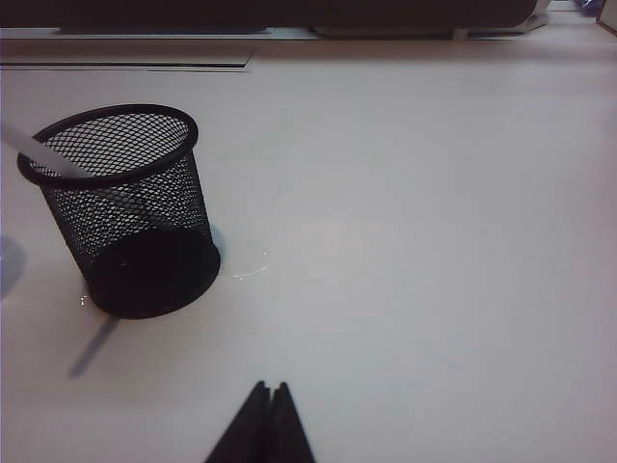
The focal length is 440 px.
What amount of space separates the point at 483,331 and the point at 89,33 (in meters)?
0.811

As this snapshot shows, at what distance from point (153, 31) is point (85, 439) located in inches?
28.00

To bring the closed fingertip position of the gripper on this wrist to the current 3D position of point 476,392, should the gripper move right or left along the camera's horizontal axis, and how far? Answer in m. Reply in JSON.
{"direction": "right", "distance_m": 0.091}

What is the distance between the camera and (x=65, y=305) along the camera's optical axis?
27.3 centimetres

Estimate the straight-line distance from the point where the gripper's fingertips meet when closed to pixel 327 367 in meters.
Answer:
0.145

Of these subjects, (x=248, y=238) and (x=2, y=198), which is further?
(x=2, y=198)

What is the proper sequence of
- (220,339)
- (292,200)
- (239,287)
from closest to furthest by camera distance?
(220,339)
(239,287)
(292,200)

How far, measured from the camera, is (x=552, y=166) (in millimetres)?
397

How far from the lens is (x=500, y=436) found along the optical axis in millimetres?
206

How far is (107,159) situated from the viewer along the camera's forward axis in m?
0.273

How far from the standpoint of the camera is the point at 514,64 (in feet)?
2.019

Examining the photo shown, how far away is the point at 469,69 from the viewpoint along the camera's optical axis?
599 millimetres

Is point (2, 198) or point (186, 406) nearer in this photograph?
point (186, 406)

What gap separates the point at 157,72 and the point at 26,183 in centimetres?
28.5

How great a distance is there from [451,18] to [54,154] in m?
0.660

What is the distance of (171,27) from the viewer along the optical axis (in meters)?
0.731

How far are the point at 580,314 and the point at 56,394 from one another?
29.5cm

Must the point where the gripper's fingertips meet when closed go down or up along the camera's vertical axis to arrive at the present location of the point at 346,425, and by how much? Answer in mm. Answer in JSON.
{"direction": "down", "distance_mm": 56}

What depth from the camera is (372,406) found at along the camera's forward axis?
0.716 feet

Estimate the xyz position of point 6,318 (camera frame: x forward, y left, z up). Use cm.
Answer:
(26.5, 18.5, -5.3)

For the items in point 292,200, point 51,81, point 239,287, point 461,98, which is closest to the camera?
point 239,287

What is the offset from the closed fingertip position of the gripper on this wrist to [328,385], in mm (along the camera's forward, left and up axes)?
(132, -16, -43)

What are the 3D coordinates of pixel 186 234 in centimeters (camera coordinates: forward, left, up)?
(26.8, 7.8, -0.3)

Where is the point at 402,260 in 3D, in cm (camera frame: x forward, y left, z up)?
(30.1, -6.1, -2.1)

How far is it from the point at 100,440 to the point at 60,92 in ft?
1.611

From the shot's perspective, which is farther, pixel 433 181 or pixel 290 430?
pixel 433 181

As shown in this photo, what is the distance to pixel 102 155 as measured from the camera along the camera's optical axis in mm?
271
